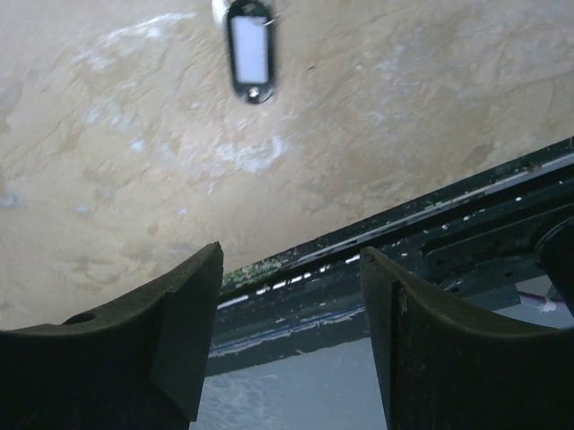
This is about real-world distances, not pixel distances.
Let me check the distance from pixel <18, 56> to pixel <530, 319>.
about 42.0 cm
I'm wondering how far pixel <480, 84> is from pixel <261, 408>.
about 47.8 cm
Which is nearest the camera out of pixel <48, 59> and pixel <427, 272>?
pixel <48, 59>
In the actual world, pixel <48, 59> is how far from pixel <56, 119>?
about 3.5 cm
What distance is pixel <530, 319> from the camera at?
about 31.9 cm
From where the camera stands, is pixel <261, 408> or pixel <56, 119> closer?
pixel <56, 119>
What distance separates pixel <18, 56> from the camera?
about 17.1 cm
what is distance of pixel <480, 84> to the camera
about 17.7 cm
